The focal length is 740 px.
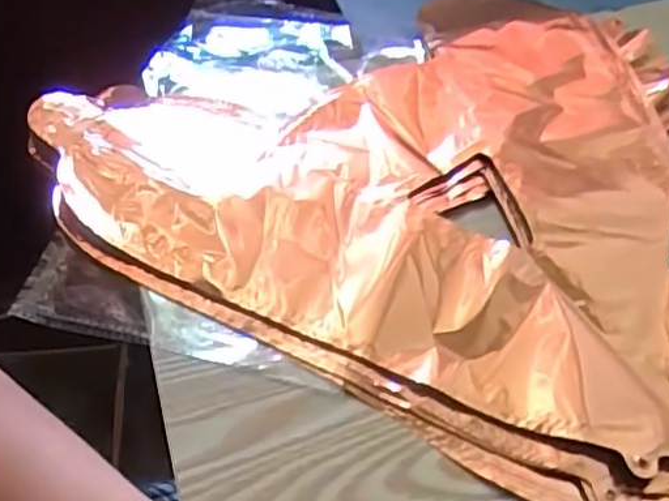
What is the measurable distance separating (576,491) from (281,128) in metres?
0.28

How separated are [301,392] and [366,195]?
0.13 metres

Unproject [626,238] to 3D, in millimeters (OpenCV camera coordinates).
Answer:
(168, -8, 446)

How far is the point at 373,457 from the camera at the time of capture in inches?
13.98

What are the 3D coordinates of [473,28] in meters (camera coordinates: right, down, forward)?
(0.107, -0.174, 0.581)

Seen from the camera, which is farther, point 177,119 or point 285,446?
point 177,119

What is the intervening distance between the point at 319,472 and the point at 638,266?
0.22 metres

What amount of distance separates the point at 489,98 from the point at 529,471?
0.879 ft

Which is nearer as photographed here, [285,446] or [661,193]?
[285,446]

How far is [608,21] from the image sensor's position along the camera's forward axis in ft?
1.99

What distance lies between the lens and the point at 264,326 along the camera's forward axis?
391 millimetres

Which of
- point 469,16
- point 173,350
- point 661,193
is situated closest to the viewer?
point 173,350

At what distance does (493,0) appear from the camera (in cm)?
61.6

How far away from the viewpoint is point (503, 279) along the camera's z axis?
41.5cm

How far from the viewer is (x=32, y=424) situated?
0.31 metres

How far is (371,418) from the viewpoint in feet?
1.21

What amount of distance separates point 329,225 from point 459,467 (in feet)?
0.51

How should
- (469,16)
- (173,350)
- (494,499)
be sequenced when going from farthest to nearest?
(469,16) > (173,350) > (494,499)

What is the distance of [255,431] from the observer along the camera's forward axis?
0.36 metres

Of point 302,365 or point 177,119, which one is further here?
point 177,119

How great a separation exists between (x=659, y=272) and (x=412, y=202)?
5.50 inches

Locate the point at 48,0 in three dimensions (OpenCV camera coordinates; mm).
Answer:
(-288, -253, 710)

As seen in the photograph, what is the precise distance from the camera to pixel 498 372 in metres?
0.38
